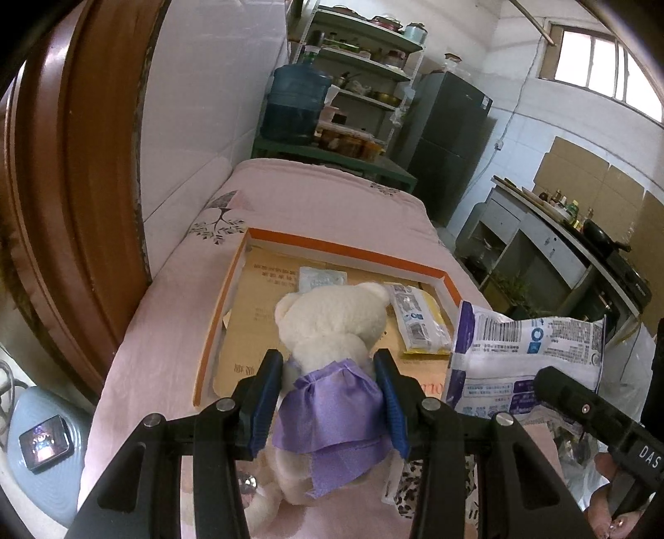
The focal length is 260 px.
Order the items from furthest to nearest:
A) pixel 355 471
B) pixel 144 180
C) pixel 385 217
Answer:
pixel 385 217 → pixel 144 180 → pixel 355 471

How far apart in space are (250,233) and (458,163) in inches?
94.99

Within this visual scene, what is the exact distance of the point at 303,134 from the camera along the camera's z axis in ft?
3.344

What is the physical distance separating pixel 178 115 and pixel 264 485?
13.74 inches

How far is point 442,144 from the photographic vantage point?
6.035 feet

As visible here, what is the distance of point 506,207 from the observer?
119.8 cm

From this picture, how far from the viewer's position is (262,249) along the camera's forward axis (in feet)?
1.024

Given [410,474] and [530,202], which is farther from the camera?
[530,202]

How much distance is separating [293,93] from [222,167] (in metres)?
0.696

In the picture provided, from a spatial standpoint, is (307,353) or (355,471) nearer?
(355,471)

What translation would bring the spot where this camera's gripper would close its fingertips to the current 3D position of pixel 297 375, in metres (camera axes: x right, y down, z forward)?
(-0.014, 0.003, -0.024)

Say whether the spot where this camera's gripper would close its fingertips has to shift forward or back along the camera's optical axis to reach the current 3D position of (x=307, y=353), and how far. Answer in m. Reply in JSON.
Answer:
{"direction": "back", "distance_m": 0.021}

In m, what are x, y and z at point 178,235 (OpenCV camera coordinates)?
(-0.212, -0.076, 0.306)

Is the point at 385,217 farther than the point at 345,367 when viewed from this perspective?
Yes

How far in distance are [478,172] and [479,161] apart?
0.386 feet

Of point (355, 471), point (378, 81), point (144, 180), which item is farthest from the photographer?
point (378, 81)

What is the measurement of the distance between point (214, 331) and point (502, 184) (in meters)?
1.648

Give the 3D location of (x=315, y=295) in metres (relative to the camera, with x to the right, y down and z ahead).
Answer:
(-0.007, 0.003, 0.130)

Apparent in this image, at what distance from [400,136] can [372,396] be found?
8.345 feet

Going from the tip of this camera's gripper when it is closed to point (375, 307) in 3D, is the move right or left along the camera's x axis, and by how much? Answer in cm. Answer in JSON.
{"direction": "right", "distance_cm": 2.3}

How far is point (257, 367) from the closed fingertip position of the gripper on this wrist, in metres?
0.096

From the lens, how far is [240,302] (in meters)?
0.246

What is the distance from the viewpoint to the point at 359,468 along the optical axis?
76 millimetres

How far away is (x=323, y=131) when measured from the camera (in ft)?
3.400

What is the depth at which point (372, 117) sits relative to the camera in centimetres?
197.5

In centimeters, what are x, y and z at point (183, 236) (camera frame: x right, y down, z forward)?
(-21.7, -7.9, 33.0)

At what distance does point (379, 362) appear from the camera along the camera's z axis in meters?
0.104
